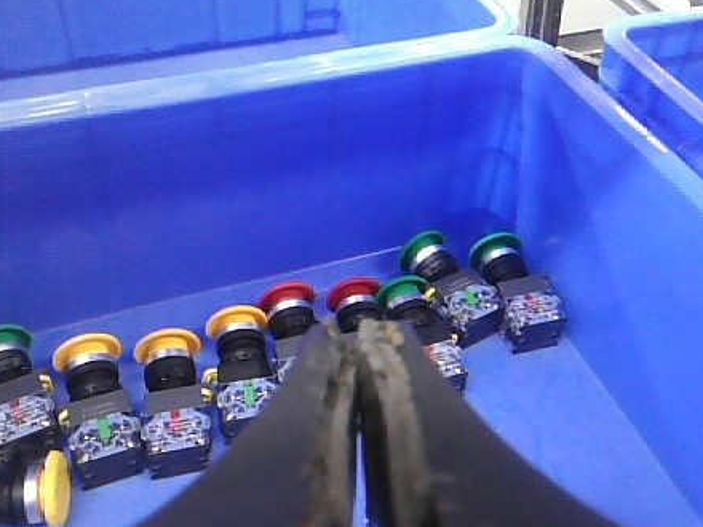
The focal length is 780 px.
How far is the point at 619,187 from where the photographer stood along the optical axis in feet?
1.422

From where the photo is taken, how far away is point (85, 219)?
18.03 inches

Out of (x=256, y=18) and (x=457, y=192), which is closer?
(x=457, y=192)

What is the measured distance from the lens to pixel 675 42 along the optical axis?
52.8 centimetres

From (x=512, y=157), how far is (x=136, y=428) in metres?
0.295

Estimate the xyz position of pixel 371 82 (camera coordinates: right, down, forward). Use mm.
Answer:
(12, -109, 465)

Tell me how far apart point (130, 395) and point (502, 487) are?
0.425 m

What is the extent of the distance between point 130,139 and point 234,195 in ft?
0.255

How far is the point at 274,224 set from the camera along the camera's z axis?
51.4 cm

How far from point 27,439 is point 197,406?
0.088 m

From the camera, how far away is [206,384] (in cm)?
45.9

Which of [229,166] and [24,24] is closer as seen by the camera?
[229,166]

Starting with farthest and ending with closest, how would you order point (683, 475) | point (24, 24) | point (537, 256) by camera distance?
point (24, 24), point (537, 256), point (683, 475)

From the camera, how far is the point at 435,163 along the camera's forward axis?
53.0 centimetres

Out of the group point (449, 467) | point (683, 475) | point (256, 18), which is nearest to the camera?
point (449, 467)

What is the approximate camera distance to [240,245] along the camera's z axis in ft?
1.695

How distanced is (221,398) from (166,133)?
0.153m

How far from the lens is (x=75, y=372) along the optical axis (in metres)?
0.452

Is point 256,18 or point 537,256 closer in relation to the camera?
point 537,256

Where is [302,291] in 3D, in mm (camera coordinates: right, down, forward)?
(-31, 18, 505)

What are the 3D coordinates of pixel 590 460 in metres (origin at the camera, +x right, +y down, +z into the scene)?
(0.137, 0.113, 0.464)

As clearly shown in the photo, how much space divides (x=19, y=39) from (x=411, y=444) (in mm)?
705

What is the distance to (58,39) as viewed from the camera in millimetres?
698
